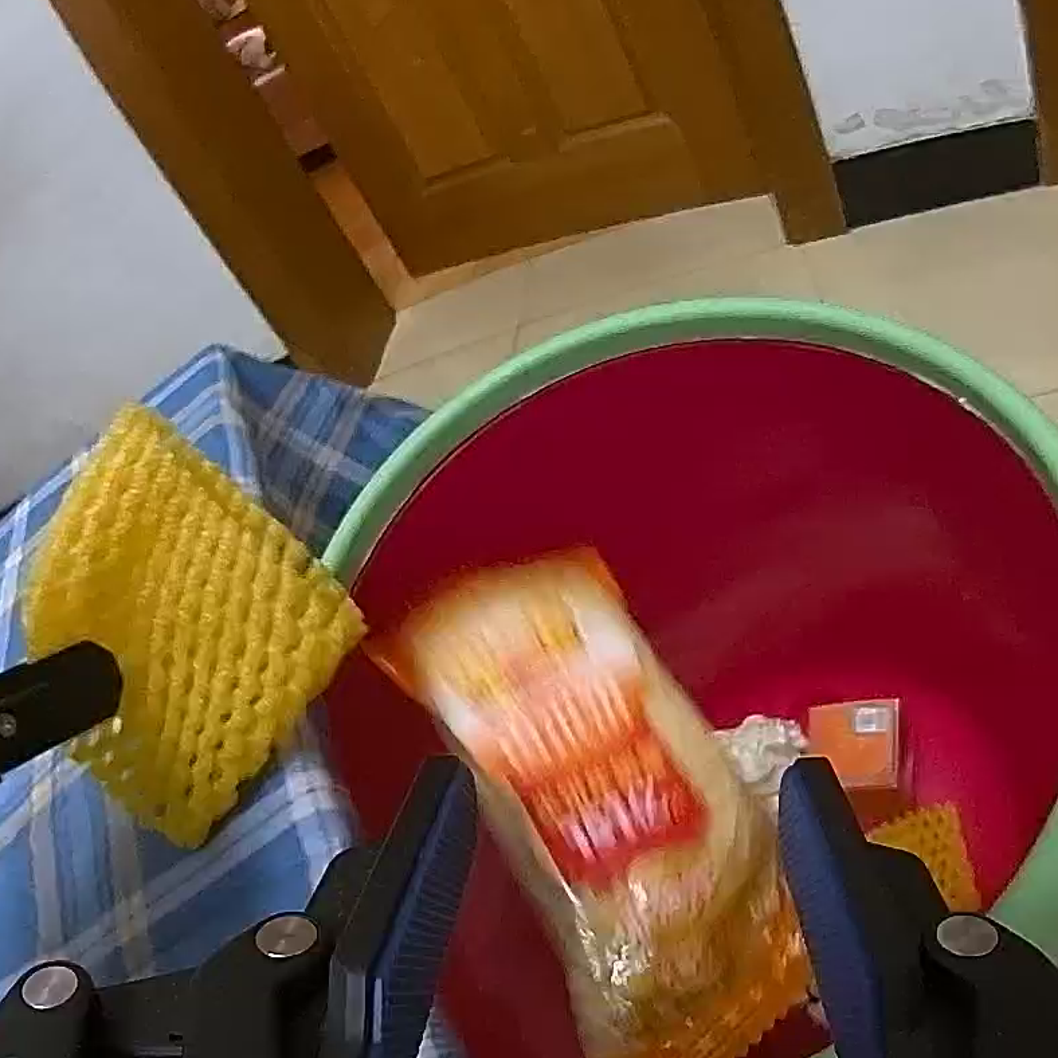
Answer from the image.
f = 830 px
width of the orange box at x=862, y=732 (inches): 1.6
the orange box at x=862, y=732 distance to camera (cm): 36.6
